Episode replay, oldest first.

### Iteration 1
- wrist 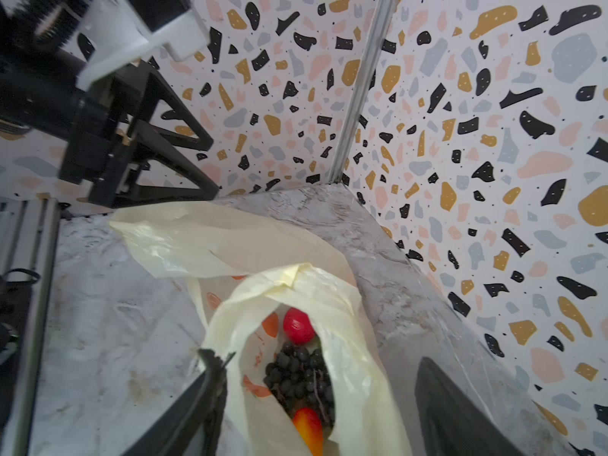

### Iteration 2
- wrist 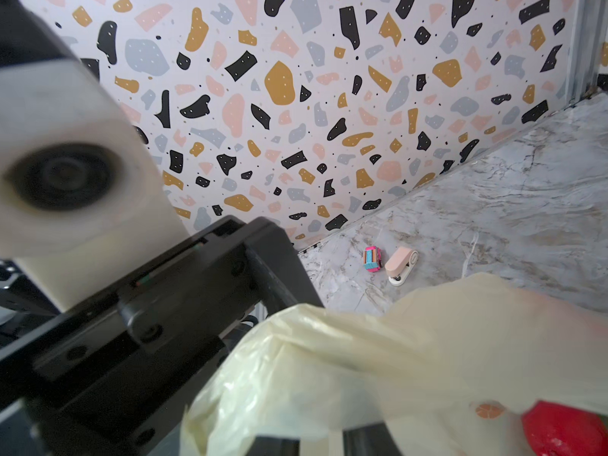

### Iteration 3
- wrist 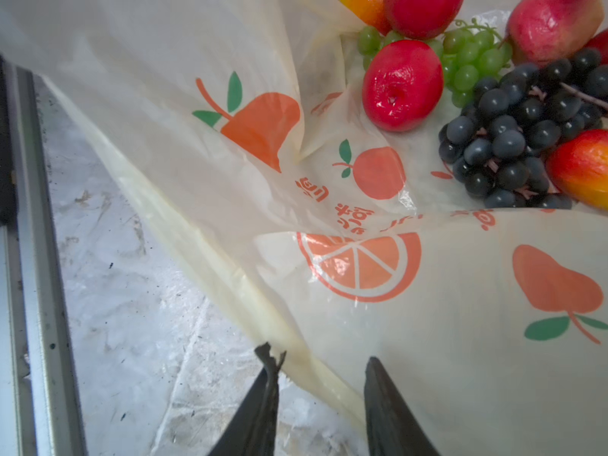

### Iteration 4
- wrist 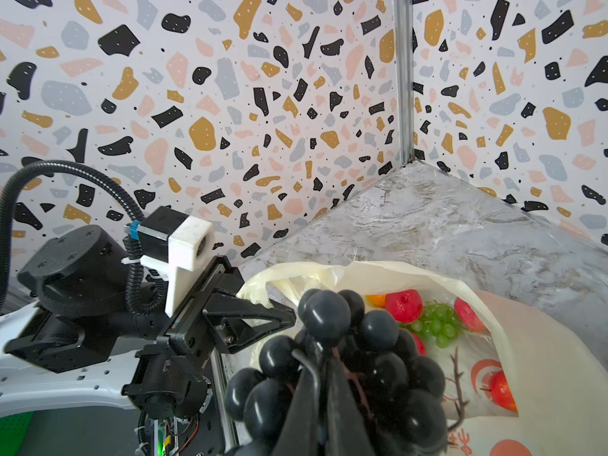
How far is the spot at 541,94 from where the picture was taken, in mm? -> 432 mm from the camera.
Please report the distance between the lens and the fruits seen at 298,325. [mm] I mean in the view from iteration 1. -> 430 mm.
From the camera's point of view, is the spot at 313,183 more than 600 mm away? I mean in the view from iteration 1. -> yes
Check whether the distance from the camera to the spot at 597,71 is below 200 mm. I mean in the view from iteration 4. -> no
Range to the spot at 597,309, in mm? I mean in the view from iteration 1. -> I'd say 378 mm.
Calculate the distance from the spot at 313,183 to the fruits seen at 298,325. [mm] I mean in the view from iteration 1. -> Roughly 552 mm.
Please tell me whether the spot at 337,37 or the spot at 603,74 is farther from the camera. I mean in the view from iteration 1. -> It would be the spot at 337,37.
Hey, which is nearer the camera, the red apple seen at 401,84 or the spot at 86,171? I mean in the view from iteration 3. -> Going with the red apple seen at 401,84.
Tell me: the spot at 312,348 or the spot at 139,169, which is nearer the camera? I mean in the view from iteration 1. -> Looks like the spot at 139,169.
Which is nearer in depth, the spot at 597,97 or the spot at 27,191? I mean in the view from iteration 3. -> The spot at 597,97 sits closer.
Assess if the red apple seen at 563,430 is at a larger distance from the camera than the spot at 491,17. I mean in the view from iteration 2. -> no
